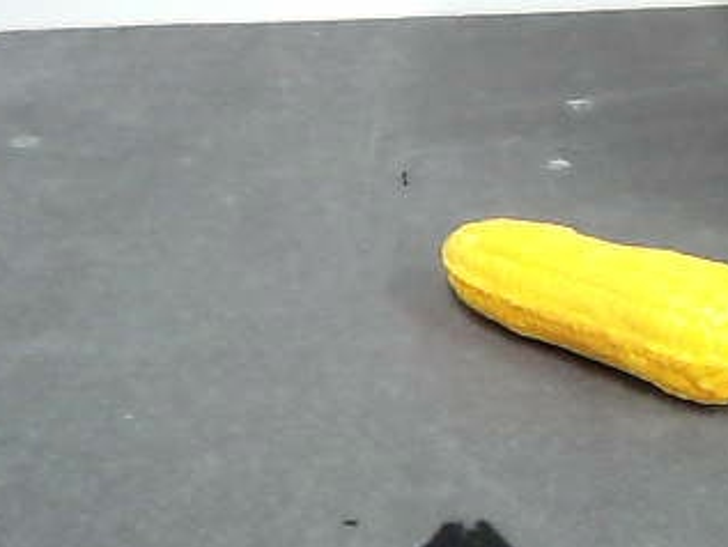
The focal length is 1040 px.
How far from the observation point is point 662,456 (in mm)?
318

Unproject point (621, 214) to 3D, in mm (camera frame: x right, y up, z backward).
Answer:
(116, 27, -466)

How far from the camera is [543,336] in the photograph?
0.366 meters

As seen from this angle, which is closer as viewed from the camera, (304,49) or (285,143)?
(285,143)

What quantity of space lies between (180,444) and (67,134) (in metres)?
0.313

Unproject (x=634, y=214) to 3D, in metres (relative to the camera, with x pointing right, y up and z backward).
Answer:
(0.122, 0.027, -0.464)

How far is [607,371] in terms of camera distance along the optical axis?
0.360m

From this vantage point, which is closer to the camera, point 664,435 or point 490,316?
point 664,435

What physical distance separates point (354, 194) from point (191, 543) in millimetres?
240

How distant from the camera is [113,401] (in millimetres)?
378

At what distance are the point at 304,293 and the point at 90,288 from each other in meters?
0.091

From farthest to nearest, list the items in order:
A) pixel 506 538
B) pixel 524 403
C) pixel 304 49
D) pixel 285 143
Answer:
pixel 304 49, pixel 285 143, pixel 524 403, pixel 506 538

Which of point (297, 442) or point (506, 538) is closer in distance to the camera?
point (506, 538)

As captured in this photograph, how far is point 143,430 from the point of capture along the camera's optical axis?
1.183ft

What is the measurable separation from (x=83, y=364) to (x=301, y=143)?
0.696 ft

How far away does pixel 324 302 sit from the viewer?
0.424 m

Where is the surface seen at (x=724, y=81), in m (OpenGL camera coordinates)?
(0.208, 0.111, -0.595)

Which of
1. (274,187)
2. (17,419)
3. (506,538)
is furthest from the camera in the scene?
(274,187)

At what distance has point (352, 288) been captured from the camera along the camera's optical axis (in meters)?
0.431

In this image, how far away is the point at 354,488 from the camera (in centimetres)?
32.2

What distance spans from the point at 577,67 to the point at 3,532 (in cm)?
44.7

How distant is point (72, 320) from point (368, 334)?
0.121 m

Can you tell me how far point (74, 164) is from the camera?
57.3 centimetres
